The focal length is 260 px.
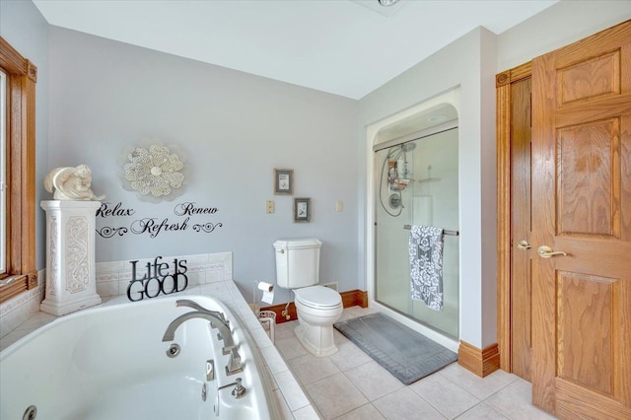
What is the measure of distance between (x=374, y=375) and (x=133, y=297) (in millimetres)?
1749

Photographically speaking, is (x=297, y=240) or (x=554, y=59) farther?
(x=297, y=240)

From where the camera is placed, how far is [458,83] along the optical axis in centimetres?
182

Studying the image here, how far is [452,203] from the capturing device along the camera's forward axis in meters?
2.08

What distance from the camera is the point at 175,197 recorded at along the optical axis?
2008 mm

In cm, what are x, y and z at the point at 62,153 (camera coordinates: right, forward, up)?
(-169, 171, 38)

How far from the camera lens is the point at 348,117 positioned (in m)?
2.80

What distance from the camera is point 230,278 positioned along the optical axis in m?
2.18

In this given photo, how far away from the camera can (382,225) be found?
273 cm

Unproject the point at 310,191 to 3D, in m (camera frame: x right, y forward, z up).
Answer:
(-0.05, 2.56, 0.18)

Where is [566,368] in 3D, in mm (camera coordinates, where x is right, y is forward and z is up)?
(1315, 1338, -829)

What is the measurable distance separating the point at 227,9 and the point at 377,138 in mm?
1762

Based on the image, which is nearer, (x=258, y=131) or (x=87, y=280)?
(x=87, y=280)

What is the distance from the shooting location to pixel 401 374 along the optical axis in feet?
5.57

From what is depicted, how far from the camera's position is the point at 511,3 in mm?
1502

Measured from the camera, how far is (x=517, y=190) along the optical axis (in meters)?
1.70

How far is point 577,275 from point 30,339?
8.62 ft

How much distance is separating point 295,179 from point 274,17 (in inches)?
50.0

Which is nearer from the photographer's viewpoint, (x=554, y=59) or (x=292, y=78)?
(x=554, y=59)

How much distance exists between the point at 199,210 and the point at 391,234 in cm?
183

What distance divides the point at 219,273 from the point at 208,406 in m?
1.06
